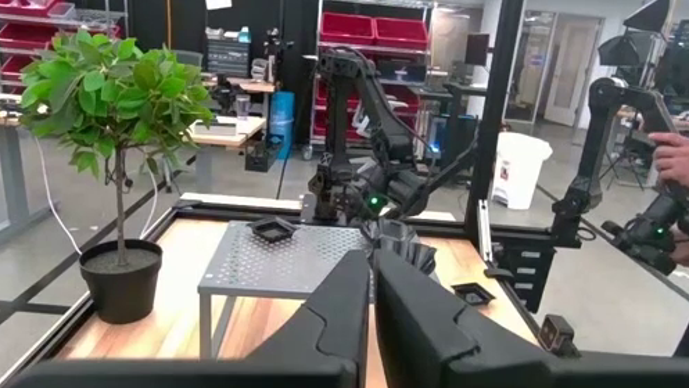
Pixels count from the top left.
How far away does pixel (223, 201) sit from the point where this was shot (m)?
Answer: 1.159
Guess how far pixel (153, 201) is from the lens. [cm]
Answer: 328.9
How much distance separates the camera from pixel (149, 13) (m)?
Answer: 4.518
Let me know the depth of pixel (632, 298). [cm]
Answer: 278.4
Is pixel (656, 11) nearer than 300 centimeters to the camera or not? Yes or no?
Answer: no
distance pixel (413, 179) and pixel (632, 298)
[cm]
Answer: 260.5
